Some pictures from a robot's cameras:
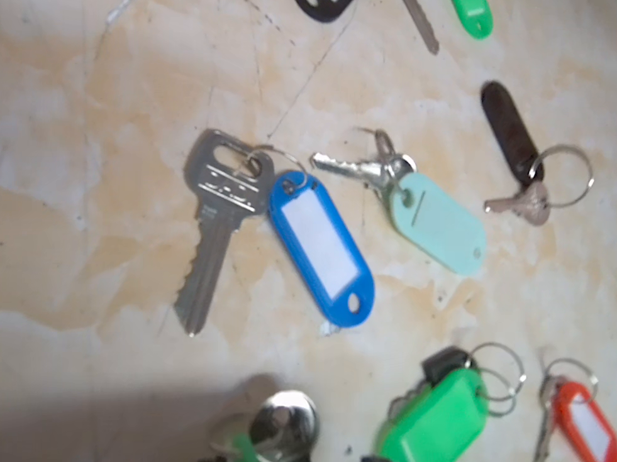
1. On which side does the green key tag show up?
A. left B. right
B. right
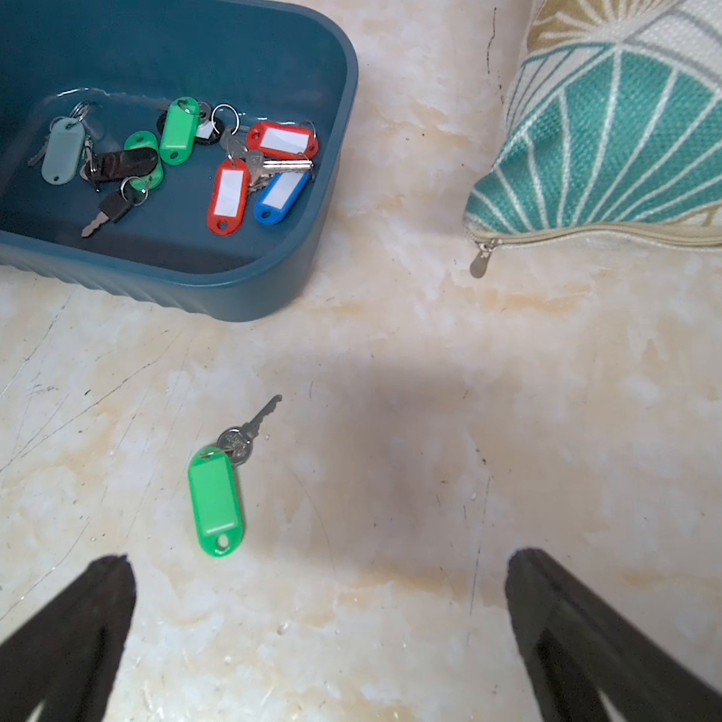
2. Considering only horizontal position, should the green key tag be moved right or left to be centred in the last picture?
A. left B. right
B. right
